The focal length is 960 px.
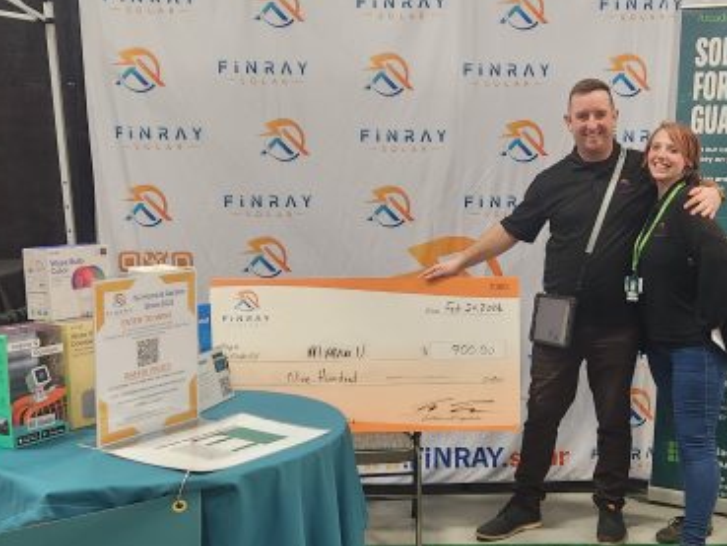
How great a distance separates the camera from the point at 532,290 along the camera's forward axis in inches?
157

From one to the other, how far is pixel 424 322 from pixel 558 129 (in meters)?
1.01

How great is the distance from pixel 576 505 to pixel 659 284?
1242 mm

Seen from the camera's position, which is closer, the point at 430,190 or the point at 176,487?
the point at 176,487

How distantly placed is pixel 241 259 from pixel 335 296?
0.71 metres

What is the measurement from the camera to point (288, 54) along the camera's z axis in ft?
12.9

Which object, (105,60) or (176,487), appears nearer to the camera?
(176,487)

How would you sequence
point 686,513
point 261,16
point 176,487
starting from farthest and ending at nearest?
point 261,16 → point 686,513 → point 176,487

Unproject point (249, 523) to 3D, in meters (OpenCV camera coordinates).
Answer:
(-0.17, 0.38, 1.50)

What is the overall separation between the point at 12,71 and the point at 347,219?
1.88 m

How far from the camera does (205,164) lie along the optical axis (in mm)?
4017

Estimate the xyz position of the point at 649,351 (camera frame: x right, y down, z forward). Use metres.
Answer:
(1.03, 0.29, 3.38)

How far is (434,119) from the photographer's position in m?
3.93

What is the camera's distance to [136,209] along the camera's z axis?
4.05 meters

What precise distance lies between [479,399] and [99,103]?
1.90 metres

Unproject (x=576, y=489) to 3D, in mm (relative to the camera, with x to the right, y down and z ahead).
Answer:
(922, 943, 4071)

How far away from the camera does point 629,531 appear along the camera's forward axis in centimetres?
362

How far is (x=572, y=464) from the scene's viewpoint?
405 cm

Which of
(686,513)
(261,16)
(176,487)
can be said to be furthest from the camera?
(261,16)

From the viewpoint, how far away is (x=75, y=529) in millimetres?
1401

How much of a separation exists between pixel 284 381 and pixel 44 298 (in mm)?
1372

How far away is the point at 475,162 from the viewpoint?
3949mm

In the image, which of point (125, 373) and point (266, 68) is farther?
point (266, 68)
